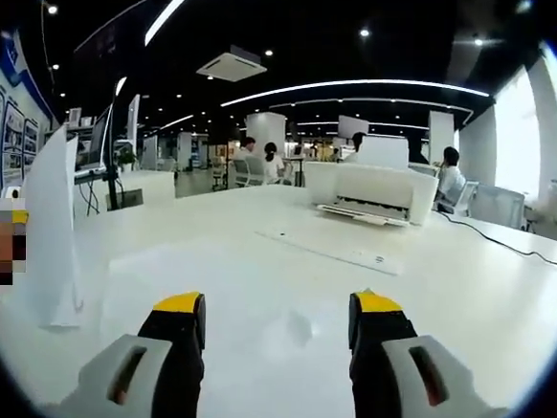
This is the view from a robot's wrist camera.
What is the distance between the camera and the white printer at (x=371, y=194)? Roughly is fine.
Close to 56 centimeters.
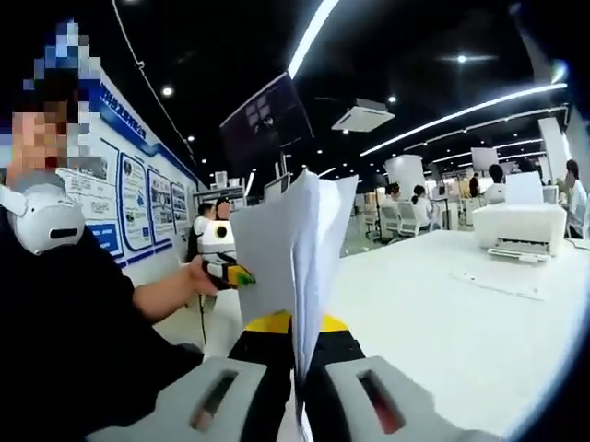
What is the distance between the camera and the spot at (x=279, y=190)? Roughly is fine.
Close to 90 centimeters.
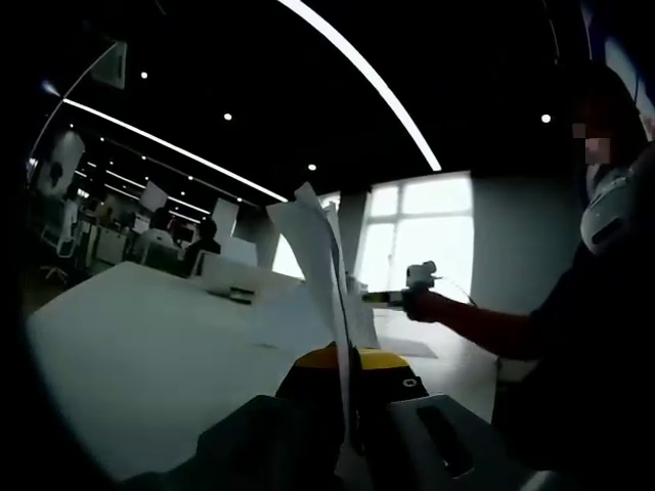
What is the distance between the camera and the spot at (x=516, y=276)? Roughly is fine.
Close to 179 centimeters.
